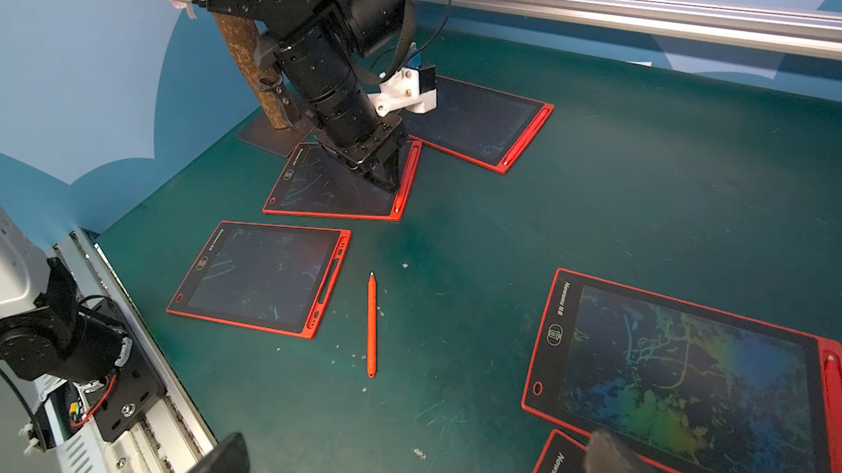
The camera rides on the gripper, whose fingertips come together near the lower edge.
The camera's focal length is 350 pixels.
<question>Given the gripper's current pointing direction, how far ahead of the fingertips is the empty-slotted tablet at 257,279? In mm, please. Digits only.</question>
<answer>336</answer>
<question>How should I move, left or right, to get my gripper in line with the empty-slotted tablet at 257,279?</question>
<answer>left</answer>
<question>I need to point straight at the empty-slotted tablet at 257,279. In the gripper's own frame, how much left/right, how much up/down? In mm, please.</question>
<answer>left by 205, down by 141</answer>
